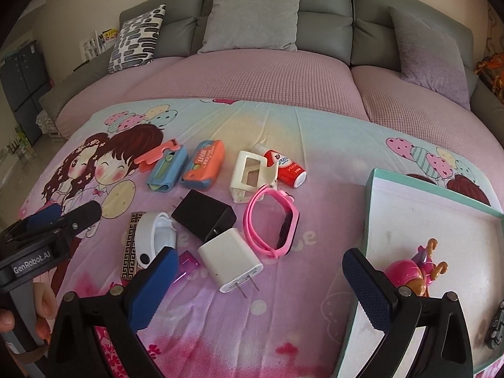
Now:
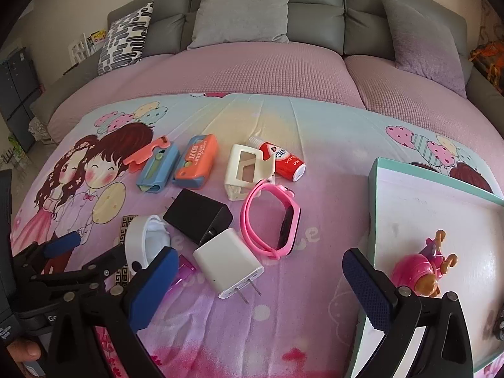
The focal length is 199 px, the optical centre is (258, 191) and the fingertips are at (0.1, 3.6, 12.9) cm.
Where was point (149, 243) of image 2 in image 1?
[157, 238]
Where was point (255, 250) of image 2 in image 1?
[256, 249]
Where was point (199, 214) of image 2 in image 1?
[205, 213]
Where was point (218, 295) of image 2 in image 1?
[219, 289]
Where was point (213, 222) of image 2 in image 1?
[218, 222]
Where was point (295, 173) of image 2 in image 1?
[296, 180]
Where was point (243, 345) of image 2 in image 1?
[239, 337]
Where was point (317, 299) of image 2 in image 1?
[311, 298]
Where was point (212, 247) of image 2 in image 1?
[215, 245]
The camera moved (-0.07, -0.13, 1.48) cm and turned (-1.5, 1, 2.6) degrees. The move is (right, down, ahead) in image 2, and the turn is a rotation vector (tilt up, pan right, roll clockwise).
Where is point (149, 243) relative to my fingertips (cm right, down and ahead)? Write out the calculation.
Match in image 1: (157, 238)
Lens distortion: too large to triangulate
Estimated depth ≈ 17.0 cm
Right of the camera ≈ -10.8 cm
Down from the camera ≈ 5.2 cm
Offset = (right, down, depth) − fingertips = (-10.8, 5.2, 17.0) − (0.1, 3.6, 12.9) = (-10.9, 1.6, 4.1) cm
Between the fingers? no
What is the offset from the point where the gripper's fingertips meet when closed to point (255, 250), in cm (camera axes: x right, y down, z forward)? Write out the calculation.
Match in image 1: (256, 249)
Lens distortion: small
Corrected for the turn = (256, 249) rotated by (1.5, -1, -2.6) degrees = (255, 244)
Parallax in y = 244 − 250 = -6 px, too small to triangulate
Estimated depth ≈ 14.7 cm
Right of the camera ≈ -0.3 cm
Down from the camera ≈ 4.5 cm
Offset = (right, down, depth) − fingertips = (-0.3, 4.5, 14.7) − (0.1, 3.6, 12.9) = (-0.4, 0.9, 1.8) cm
Between the fingers? maybe
